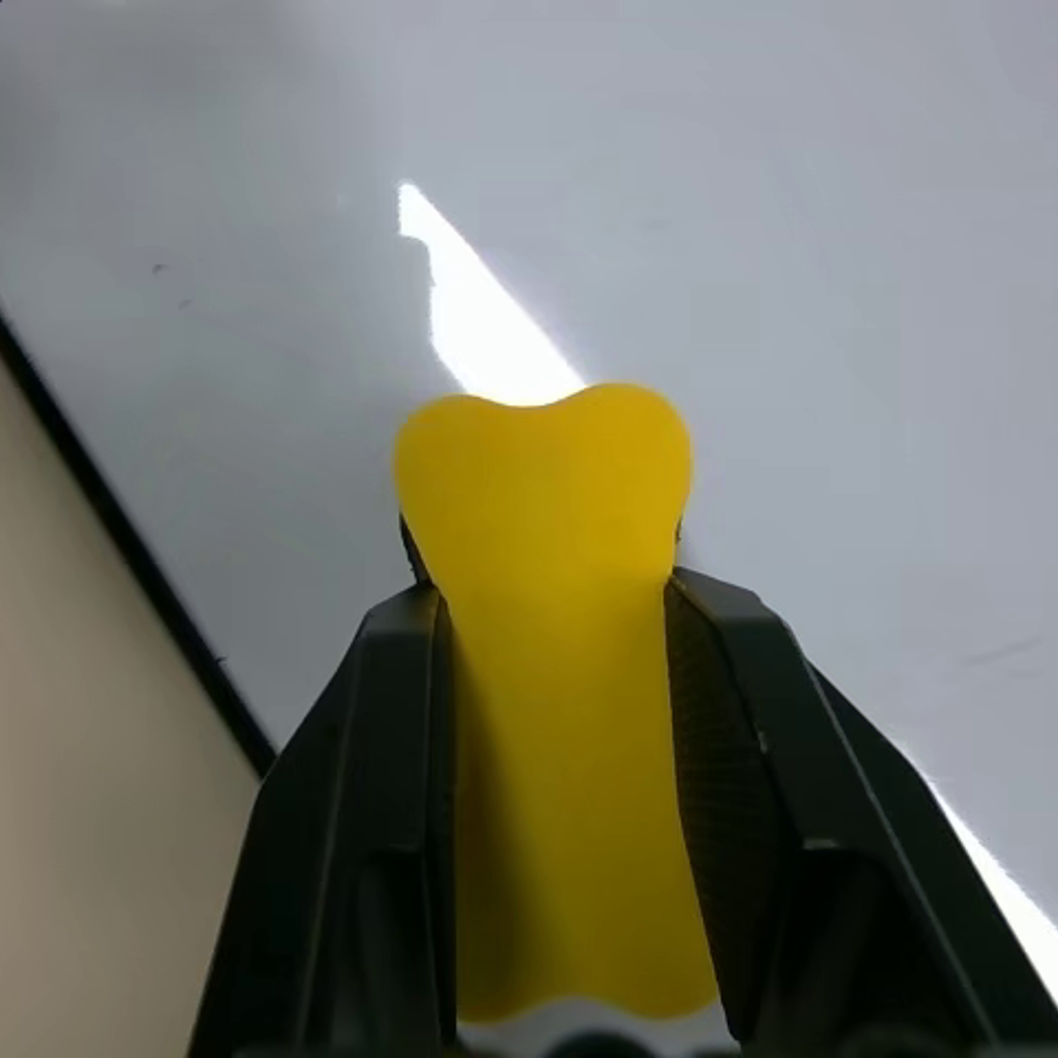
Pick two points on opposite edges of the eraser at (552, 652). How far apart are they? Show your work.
True size ≈ 6.2 cm
Opposite edges: (540, 406), (569, 996)
Size in pixels = √((569 - 540)² + (996 - 406)²) = 591 px
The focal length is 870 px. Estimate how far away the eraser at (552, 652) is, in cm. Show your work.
Depth = focal length × true size / size in pixels = 870 × 6.2 / 591 = 9.1 cm
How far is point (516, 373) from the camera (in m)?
0.14
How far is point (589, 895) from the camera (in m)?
0.09
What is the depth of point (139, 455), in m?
0.15
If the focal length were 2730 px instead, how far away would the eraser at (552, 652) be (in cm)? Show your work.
Depth = focal length × true size / size in pixels = 2730 × 6.2 / 591 = 28.6 cm
